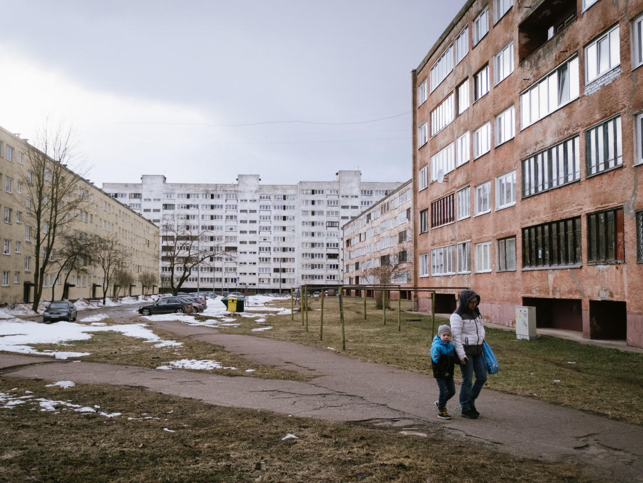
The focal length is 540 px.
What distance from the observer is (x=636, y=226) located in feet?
52.5

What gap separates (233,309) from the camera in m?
41.1

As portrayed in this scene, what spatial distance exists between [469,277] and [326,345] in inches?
525

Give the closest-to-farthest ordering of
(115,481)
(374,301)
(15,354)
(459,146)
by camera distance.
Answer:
(115,481) → (15,354) → (459,146) → (374,301)

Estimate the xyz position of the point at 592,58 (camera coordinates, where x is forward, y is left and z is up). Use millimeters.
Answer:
(18454, -9152, 6187)

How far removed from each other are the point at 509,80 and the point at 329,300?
141ft

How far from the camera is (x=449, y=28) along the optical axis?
31378 millimetres

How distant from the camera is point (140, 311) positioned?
138ft

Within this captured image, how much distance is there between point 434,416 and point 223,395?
356cm

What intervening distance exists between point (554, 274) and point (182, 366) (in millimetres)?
14377

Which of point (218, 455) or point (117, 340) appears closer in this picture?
point (218, 455)

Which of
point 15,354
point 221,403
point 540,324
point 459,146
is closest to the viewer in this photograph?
point 221,403

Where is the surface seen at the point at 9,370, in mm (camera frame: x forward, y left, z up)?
(11985, 7068, -2906)

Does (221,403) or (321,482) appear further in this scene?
(221,403)

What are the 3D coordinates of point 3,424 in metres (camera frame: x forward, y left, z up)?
(6.83, 4.10, -2.36)

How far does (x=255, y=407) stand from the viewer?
8.16 meters

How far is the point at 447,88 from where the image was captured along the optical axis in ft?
104

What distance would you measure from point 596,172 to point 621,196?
152 cm

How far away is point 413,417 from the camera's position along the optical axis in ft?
24.8

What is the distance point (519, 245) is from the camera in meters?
23.2

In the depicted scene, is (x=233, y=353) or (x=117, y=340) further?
(x=117, y=340)

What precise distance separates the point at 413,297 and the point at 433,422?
1192 inches

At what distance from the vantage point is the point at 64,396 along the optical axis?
8805 millimetres
